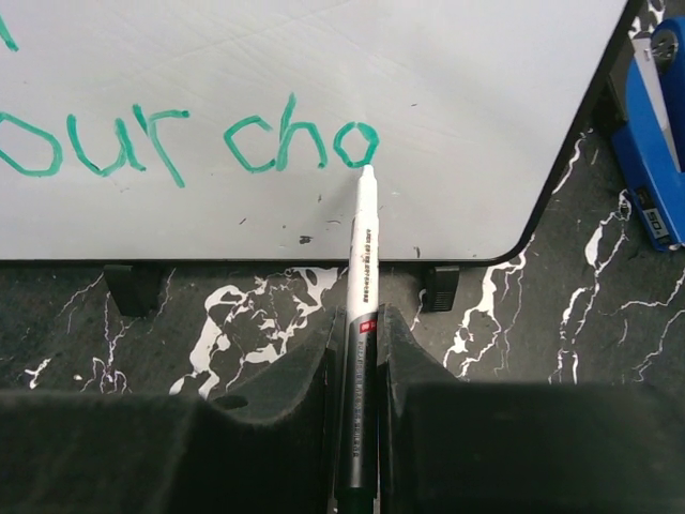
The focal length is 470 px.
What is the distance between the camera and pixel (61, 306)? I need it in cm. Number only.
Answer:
25.7
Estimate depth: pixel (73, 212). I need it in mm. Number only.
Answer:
215
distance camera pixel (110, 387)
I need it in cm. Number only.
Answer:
25.1
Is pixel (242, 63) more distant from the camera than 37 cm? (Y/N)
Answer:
N.
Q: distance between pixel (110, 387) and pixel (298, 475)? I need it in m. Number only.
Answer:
0.221
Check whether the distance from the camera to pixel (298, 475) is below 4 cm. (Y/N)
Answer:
N.
